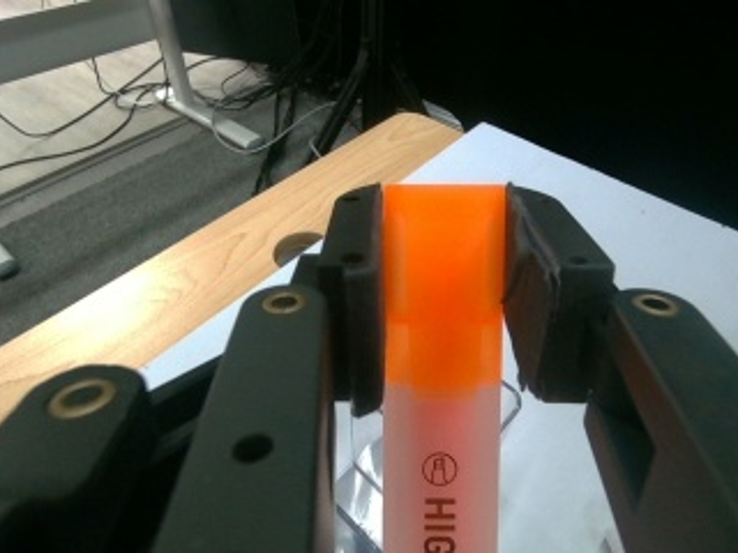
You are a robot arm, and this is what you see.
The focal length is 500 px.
**Question:** What's the length of the vector from the orange highlighter located at column 441, row 346 to the spot at pixel column 231, row 273?
(A) 0.08 metres
(B) 0.32 metres
(C) 0.20 metres
(D) 0.13 metres
**Answer:** (B)

**Question:** From the camera, how far is the spot at pixel column 619, row 367?
(A) 0.22 metres
(B) 0.38 metres
(C) 0.12 metres
(D) 0.07 metres
**Answer:** (D)

**Question:** Depth to the orange highlighter located at column 441, row 346, please.
(A) 0.01 metres
(B) 0.05 metres
(C) 0.02 metres
(D) 0.09 metres
**Answer:** (D)

